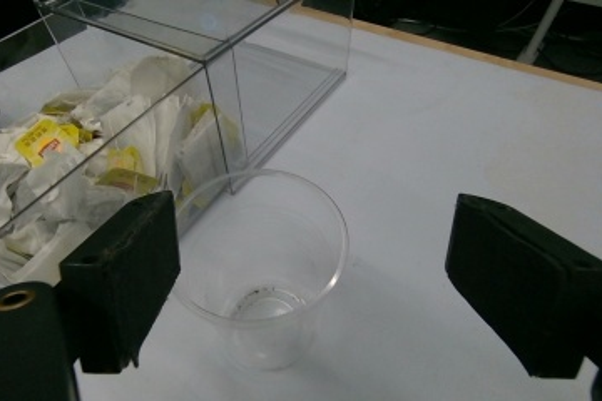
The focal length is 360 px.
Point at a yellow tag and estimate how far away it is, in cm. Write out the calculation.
Location: (44, 137)
Opposite edges: (21, 151), (66, 129)
Apparent size = sqrt((66 - 21)^2 + (151 - 129)^2) = 50 px
Actual size ≈ 3.0 cm
Distance from the camera = focal length * actual size / apparent size = 360 * 3.0 / 50 = 21.6 cm
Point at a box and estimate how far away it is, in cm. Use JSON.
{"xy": [141, 96], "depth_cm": 22.1}
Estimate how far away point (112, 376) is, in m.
0.195
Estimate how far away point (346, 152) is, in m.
0.295
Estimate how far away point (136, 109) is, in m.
0.218
